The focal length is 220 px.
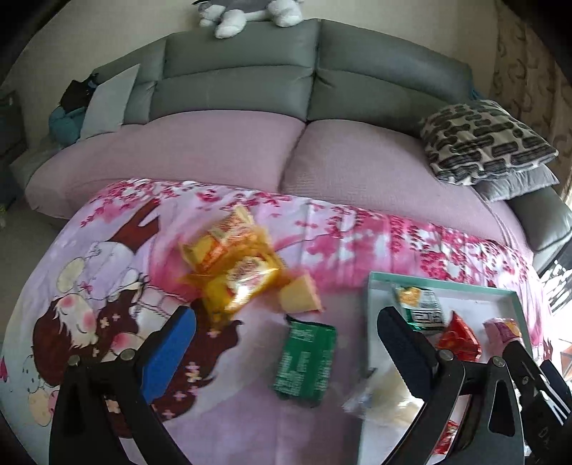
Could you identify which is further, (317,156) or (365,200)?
(317,156)

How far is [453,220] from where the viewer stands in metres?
0.34

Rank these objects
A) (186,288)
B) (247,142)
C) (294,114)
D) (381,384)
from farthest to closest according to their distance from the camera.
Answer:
(294,114), (247,142), (186,288), (381,384)

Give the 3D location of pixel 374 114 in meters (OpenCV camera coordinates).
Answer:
(0.339, -0.502, 0.677)

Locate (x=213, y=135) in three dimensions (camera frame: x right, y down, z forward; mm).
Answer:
(-201, -310, 538)

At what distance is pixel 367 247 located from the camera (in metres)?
0.28

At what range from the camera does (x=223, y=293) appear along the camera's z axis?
18.8cm

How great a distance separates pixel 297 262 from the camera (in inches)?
10.20

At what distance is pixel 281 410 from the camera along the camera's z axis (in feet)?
0.50

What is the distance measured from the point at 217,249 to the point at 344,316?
153 millimetres

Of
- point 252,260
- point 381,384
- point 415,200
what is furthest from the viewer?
point 415,200

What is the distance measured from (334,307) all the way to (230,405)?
145 millimetres

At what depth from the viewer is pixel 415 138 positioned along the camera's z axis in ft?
2.04

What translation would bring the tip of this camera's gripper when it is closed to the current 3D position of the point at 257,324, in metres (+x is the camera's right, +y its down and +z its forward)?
(-0.027, 0.043, 0.078)

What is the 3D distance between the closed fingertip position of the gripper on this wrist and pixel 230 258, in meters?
0.10

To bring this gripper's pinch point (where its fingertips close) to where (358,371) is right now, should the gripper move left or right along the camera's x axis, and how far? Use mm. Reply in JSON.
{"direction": "right", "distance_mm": 70}

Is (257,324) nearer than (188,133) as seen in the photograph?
Yes

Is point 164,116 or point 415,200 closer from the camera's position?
point 415,200

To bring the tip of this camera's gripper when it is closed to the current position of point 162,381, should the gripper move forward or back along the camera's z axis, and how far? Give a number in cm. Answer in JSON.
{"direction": "back", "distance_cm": 6.6}

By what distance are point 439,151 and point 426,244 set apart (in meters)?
0.32

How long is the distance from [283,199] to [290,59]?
30.35 inches

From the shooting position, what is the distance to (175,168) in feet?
1.37

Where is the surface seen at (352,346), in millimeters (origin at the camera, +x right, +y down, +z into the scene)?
(67, 99, 194)

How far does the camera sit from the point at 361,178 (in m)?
0.41

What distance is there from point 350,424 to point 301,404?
51mm

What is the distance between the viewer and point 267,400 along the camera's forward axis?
158 millimetres

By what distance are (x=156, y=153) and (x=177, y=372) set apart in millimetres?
530
